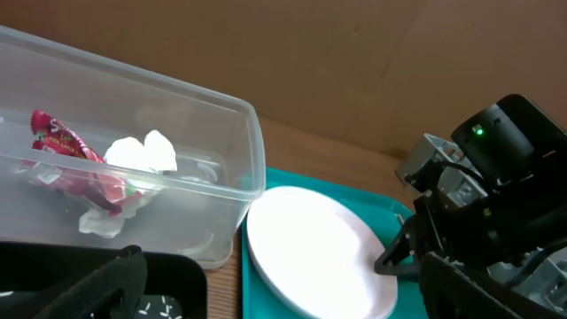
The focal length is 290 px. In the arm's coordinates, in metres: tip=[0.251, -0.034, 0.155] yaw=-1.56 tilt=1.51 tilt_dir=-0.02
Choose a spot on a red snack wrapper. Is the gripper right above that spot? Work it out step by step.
Red snack wrapper: at (59, 141)
Where the gripper would land: below the picture
Offset right in the picture ≈ -0.174 m
Offset up in the picture ≈ 0.170 m
Picture right, in the arm's axes = (cos(yaw), sin(yaw)) = (cos(-1.56), sin(-1.56)) = (0.011, -1.000)
Picture up, in the arm's axes = (-sin(yaw), cos(yaw)) = (1.000, 0.011)
Move = offset right × picture right + offset up × picture up = -0.174 × (0.011, -1.000) + 0.170 × (1.000, 0.011) = (0.168, 0.176) m
Target = tip + move = (0.251, -0.034) + (0.168, 0.176) = (0.419, 0.142) m
Length of the move = √(0.168² + 0.176²) = 0.243 m
Lined up (within 0.02 m)? 0.243 ≥ 0.02, so no
